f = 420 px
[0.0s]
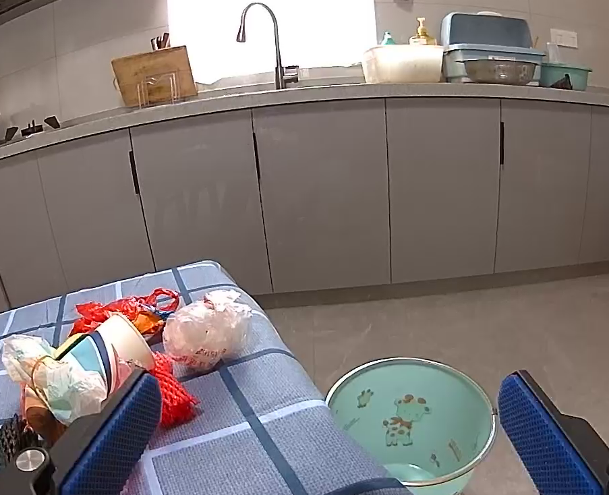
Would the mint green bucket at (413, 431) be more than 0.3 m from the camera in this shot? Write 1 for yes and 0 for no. 1
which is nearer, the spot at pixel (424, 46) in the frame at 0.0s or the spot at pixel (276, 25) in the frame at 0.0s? The spot at pixel (424, 46) in the frame at 0.0s.
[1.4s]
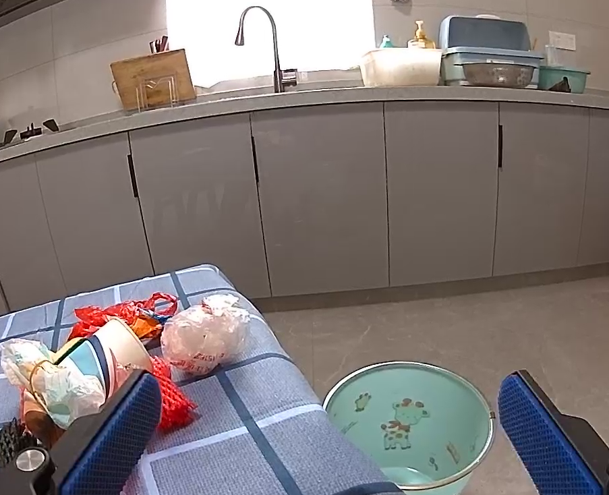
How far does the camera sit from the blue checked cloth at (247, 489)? 0.28 m.
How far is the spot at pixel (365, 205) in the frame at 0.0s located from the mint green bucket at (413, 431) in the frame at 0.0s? 0.89 m.
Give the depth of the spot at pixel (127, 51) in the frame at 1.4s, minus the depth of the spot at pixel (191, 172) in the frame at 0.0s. 0.35 m.
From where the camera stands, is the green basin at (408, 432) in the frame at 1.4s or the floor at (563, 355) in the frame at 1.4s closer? The green basin.
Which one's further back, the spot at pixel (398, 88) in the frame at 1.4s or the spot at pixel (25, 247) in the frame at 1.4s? The spot at pixel (25, 247) in the frame at 1.4s.
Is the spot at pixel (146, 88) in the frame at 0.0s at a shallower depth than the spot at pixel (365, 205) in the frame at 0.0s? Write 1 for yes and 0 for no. 0
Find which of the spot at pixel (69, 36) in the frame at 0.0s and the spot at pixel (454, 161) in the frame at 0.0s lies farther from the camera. The spot at pixel (69, 36) in the frame at 0.0s.
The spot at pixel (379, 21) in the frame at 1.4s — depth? 1.65 m.
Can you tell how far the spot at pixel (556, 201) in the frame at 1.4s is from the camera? 1.35 m.
